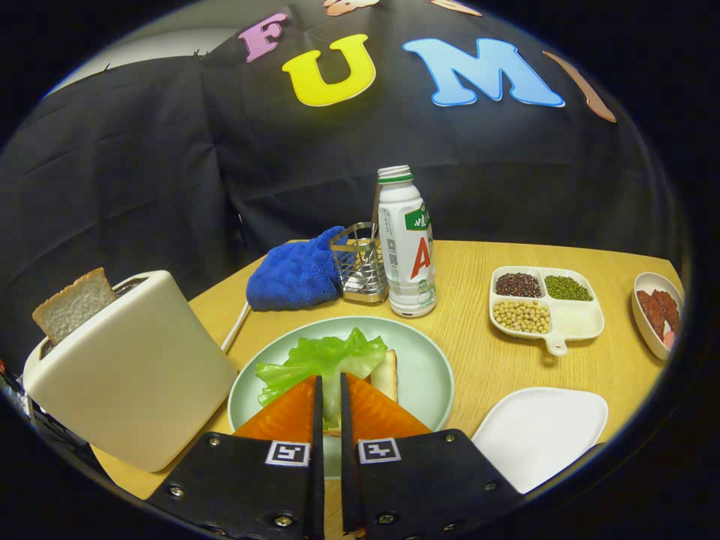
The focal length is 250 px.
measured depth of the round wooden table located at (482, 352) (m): 0.219
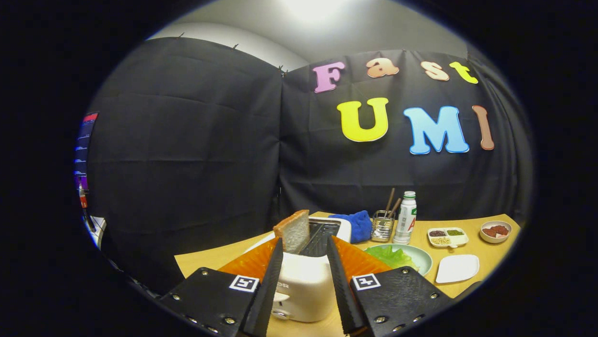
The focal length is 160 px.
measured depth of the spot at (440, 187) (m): 0.569
